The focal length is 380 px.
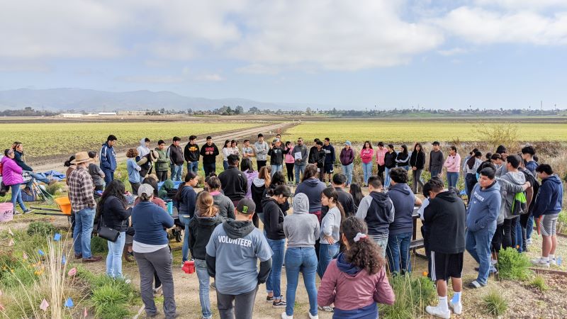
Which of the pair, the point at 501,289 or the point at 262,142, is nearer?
the point at 501,289

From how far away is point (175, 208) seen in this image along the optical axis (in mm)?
7531

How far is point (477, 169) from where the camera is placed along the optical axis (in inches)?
364

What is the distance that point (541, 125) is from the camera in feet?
238

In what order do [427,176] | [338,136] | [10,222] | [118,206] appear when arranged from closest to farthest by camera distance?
[118,206] < [10,222] < [427,176] < [338,136]

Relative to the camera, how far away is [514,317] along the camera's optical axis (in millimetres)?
4828

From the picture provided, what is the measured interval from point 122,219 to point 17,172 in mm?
6263

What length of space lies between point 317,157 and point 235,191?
6.62 m

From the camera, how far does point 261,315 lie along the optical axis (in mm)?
4895

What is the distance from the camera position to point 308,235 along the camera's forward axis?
14.2ft

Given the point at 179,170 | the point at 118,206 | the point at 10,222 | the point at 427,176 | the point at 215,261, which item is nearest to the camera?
the point at 215,261

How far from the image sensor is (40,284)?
5352mm

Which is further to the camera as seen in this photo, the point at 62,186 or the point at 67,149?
the point at 67,149

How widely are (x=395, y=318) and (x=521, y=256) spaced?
269 cm

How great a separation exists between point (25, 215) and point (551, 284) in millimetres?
11703

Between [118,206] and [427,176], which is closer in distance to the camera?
[118,206]

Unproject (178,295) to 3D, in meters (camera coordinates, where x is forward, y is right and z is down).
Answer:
(5.50, -1.54, 1.98)

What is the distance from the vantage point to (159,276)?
4695mm

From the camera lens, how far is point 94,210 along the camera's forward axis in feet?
21.3

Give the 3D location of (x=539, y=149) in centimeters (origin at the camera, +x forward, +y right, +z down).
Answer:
(2652, 1801, -67)

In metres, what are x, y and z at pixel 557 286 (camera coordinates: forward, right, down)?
(5.66, 4.11, 1.90)

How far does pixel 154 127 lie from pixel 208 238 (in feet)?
221

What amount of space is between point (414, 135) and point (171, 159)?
4254 cm
